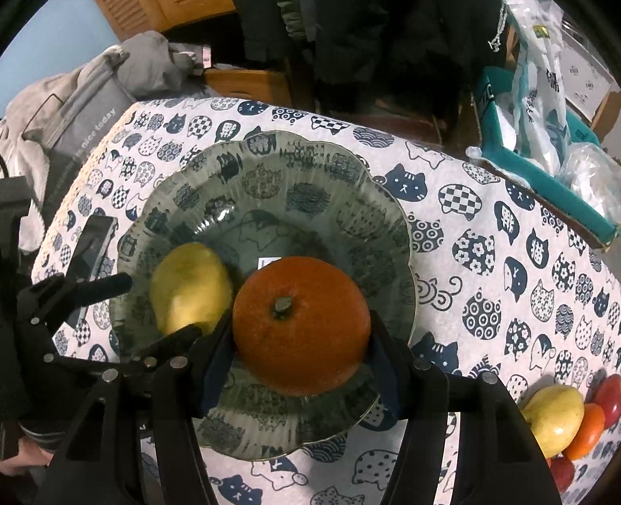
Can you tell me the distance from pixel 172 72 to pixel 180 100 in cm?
36.0

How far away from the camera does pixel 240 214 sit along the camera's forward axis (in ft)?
0.744

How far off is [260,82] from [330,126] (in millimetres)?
520

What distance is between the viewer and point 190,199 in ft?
0.783

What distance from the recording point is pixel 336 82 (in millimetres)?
346

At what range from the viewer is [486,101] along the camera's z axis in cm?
26.1

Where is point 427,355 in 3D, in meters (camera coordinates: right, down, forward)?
(0.080, 0.069, 0.144)

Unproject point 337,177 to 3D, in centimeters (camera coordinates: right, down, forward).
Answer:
(2.4, -6.5, 21.0)

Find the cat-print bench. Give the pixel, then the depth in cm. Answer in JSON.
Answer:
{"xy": [510, 275], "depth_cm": 15.6}

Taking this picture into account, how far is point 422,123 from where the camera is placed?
50.8cm

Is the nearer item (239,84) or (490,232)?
(490,232)

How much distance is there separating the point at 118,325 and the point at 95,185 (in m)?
0.272

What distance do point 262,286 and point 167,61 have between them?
28.32 inches

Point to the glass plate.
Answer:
(318,187)

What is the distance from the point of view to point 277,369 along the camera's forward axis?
3.49 inches

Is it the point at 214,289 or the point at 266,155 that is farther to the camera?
the point at 266,155

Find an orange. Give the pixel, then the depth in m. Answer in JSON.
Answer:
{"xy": [301, 325], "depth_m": 0.088}

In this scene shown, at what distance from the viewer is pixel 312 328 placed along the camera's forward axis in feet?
0.289

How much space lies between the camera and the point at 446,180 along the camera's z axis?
19.0 centimetres

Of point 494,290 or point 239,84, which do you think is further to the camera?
point 239,84
